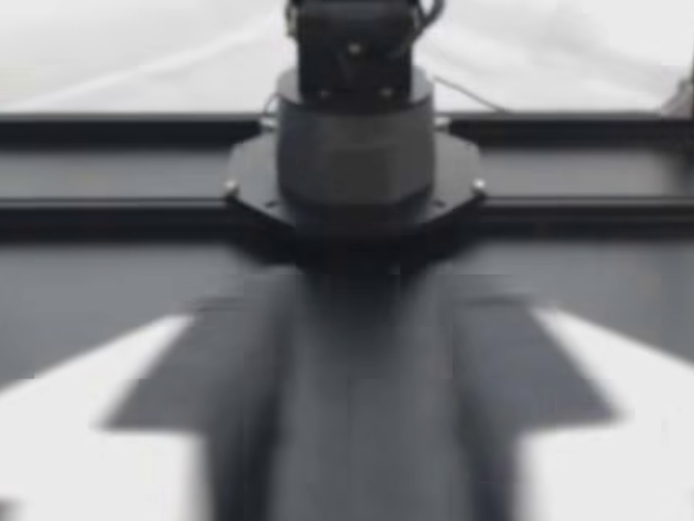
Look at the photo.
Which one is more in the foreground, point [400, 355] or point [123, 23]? Point [400, 355].
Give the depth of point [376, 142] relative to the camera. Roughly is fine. About 744 mm.
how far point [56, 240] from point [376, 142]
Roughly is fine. About 253 mm.
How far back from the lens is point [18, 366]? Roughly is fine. About 649 mm.
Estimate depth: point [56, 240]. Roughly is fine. About 790 mm.
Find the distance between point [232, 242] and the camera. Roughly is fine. About 781 mm.
